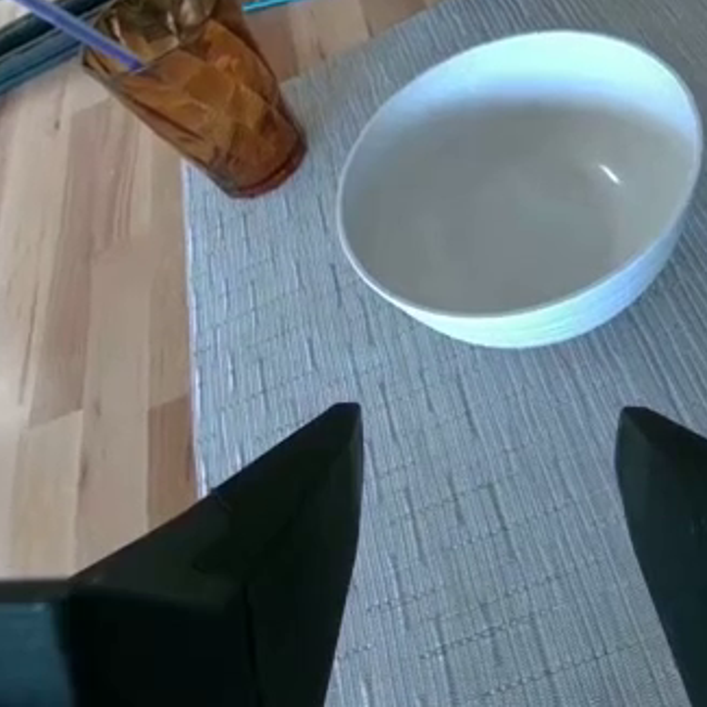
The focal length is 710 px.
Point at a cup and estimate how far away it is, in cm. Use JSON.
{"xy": [203, 96], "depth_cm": 36.9}
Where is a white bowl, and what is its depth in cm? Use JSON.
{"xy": [523, 170], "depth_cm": 36.9}
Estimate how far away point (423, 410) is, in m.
0.33
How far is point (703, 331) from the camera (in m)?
0.30
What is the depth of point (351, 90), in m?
0.46
